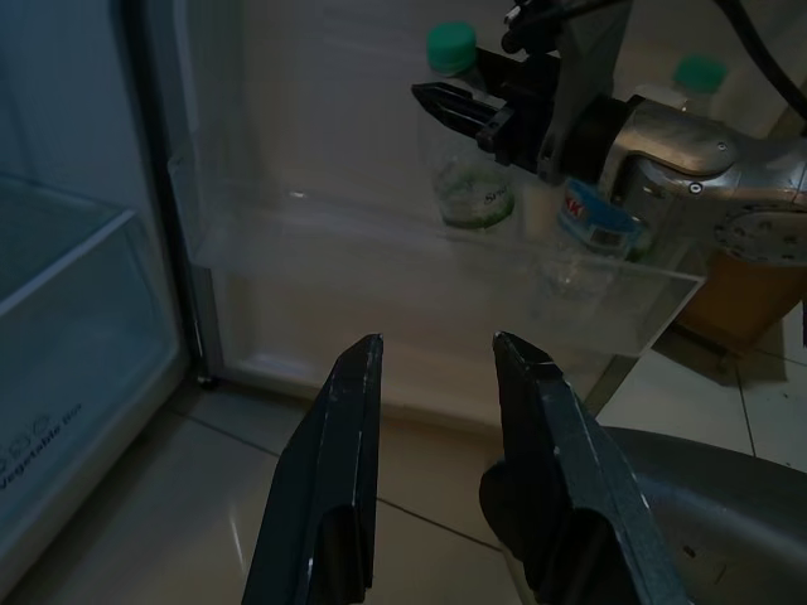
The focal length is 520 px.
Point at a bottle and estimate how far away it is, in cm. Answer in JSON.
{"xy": [699, 76], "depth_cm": 33.0}
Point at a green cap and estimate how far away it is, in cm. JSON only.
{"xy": [452, 40], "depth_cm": 29.9}
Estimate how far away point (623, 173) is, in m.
0.273
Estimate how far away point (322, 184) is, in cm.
48.8
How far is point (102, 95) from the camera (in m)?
0.451
